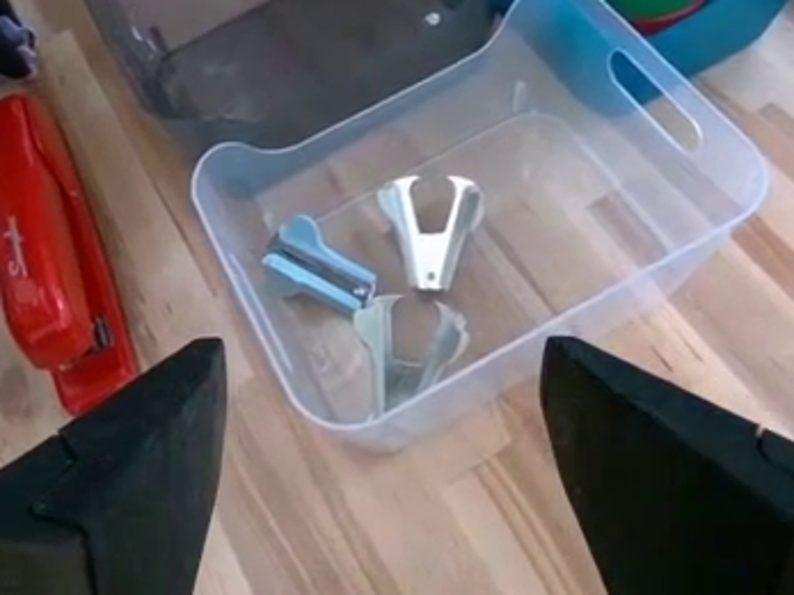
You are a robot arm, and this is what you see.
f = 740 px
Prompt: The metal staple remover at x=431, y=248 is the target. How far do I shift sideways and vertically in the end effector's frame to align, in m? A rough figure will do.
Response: 0.04 right, then 0.07 down

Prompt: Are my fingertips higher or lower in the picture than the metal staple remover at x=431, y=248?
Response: lower

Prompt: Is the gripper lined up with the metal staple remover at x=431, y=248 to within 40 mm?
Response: no

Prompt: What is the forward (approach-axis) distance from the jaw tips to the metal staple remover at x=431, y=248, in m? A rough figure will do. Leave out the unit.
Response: 0.23

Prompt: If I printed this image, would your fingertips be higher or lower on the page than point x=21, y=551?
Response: higher

